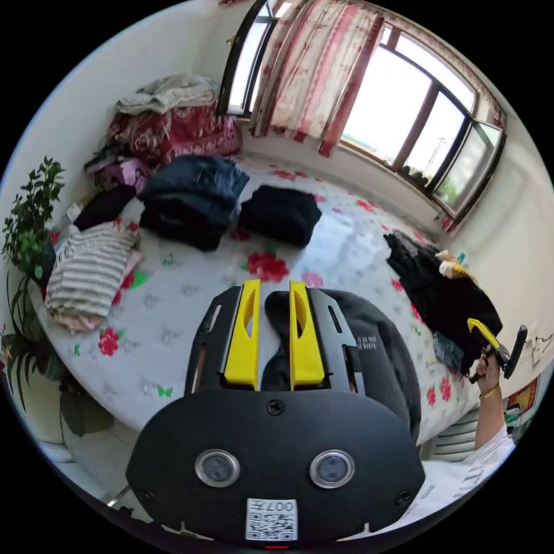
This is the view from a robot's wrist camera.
the surface at (175,261) z-depth - 47.4cm
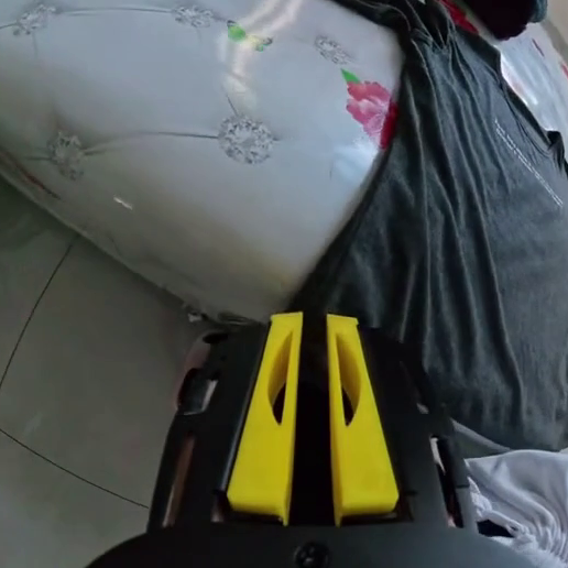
the surface at (261,181) z-depth - 18.2cm
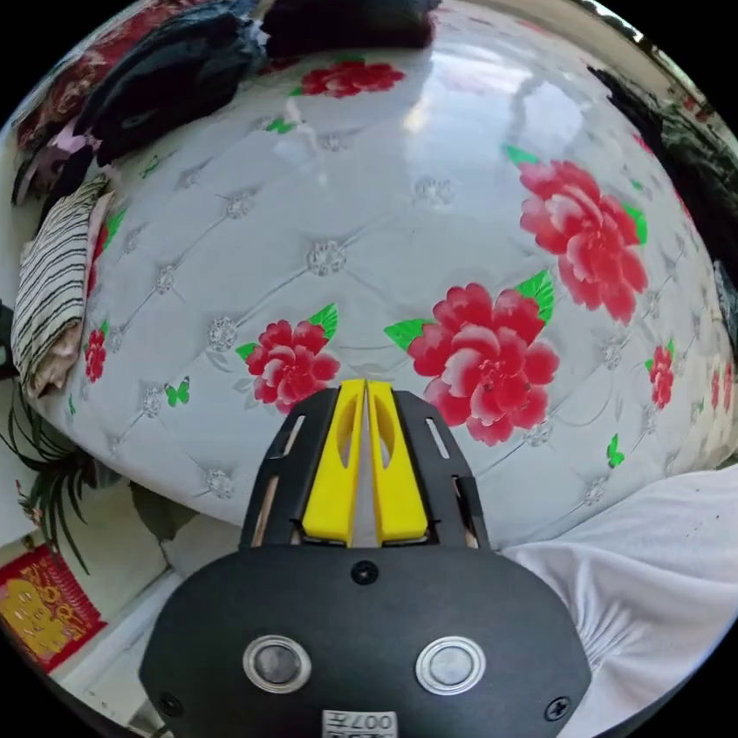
the surface at (370,527) z-depth - 18.7cm
